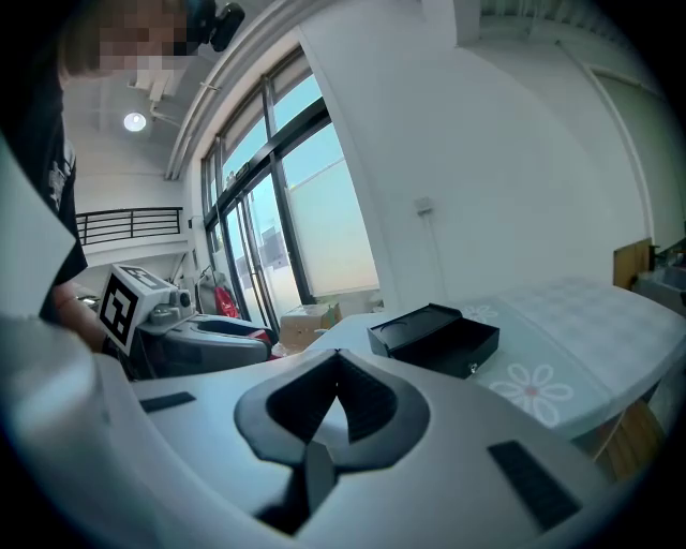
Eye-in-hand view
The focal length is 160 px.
Operator: how much further is the spot at pixel (323, 145) than the spot at pixel (450, 183) from the cam
In cm, please. No need to be exact. Number only.
Robot: 63
Operator: how much further is the spot at pixel (444, 161) than the spot at pixel (258, 354) from the cam
In cm, please. No need to be exact. Number only.
Robot: 56
Operator: how much further is the spot at pixel (254, 356) than the spot at pixel (294, 364) from the cam
In cm, please. No need to be exact. Number only.
Robot: 5
Operator: I'd like the distance from the camera to the spot at pixel (292, 128). In cm, please. No need to be exact. Number only.
Robot: 133
Operator: How far do you reckon the spot at pixel (450, 183) is from the spot at pixel (292, 128)? In cm, please. No need to be exact. Number only.
Robot: 165
